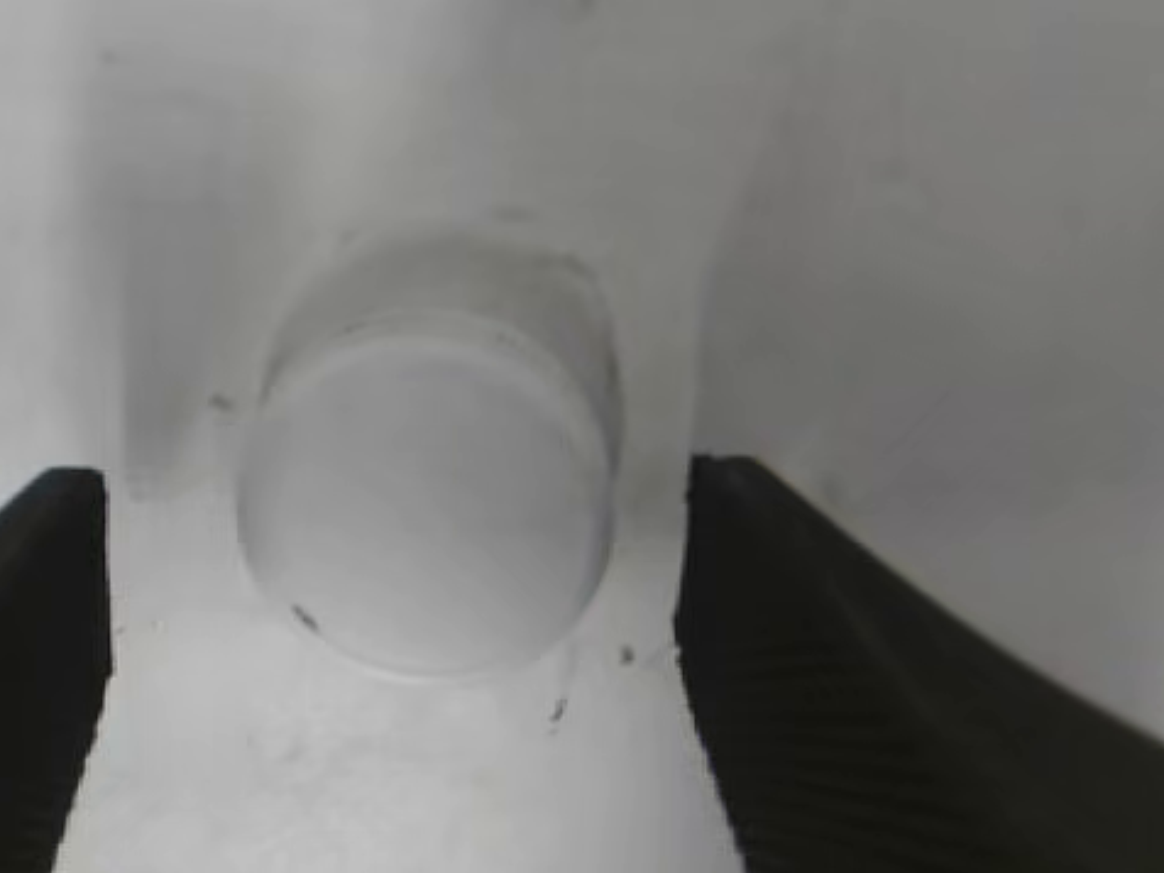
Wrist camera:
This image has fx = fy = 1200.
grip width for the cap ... 3.9 cm
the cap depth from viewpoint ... 12.2 cm
